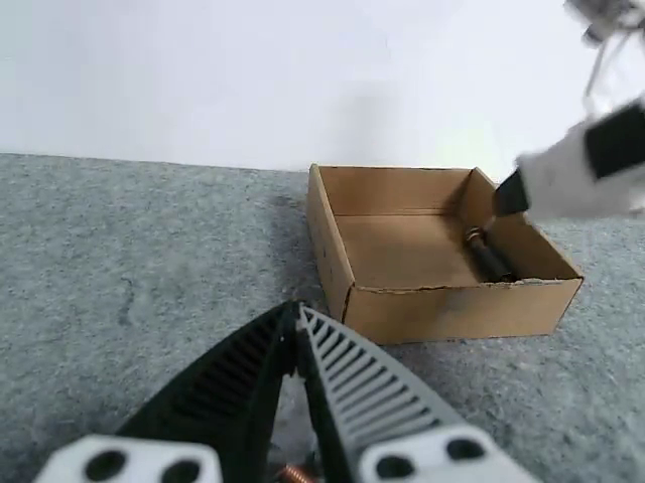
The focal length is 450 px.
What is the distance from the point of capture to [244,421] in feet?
0.28

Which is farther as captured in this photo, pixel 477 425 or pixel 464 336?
pixel 464 336

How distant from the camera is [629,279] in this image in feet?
1.21

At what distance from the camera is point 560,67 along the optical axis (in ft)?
1.40

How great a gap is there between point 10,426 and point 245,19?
1.097 ft

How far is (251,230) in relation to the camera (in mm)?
370

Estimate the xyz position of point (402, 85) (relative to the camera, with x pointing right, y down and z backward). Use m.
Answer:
(0.074, -0.146, -0.425)

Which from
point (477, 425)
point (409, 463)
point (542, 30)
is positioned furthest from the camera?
point (542, 30)

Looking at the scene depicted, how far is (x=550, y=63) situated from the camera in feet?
1.39

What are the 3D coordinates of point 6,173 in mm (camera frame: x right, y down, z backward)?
(-283, -60, -406)

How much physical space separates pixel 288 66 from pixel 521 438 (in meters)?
0.34

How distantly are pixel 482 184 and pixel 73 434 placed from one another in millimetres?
327

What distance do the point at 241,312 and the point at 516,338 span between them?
0.18 metres

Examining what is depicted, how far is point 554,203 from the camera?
0.780 feet

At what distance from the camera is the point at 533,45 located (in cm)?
41.2

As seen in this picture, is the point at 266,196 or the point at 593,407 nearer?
the point at 593,407

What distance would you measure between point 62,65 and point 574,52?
0.46 m

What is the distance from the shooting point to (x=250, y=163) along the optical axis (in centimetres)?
46.2

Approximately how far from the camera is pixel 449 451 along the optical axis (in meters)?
0.07

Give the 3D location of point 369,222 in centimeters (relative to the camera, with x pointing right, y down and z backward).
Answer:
(4.0, -1.6, -39.2)

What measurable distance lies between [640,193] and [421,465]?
0.19 metres

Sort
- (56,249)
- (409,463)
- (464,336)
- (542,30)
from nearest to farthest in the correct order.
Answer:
(409,463) < (464,336) < (56,249) < (542,30)
